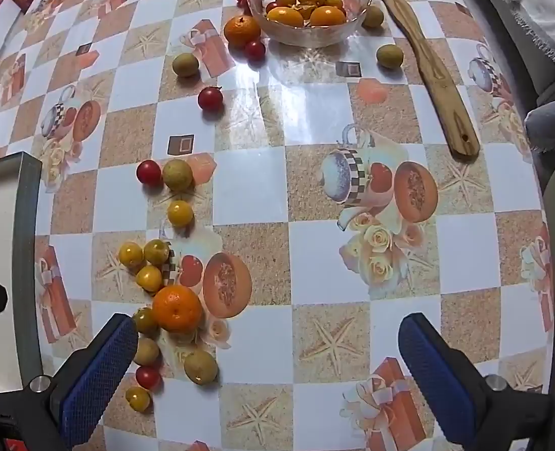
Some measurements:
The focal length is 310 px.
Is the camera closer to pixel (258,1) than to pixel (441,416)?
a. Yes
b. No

b. No

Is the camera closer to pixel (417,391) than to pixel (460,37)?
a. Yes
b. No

a. Yes

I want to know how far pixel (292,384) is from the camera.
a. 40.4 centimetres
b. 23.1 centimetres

b. 23.1 centimetres

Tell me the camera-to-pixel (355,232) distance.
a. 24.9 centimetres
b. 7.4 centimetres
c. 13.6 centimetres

a. 24.9 centimetres

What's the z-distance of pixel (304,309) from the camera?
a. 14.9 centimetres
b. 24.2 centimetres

b. 24.2 centimetres

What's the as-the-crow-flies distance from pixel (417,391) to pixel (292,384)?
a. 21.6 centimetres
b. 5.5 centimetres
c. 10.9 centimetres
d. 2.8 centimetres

c. 10.9 centimetres

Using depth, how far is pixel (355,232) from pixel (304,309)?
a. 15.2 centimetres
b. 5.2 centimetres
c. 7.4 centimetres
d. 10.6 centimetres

c. 7.4 centimetres

